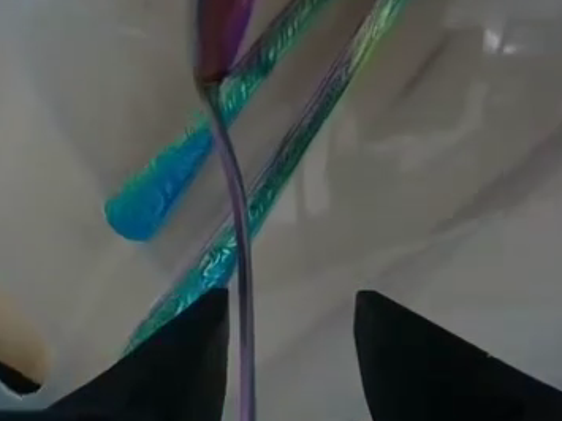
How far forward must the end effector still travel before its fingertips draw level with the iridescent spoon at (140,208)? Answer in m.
0.067 m or so.
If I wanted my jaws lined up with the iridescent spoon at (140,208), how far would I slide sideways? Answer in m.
Around 0.048 m to the left.
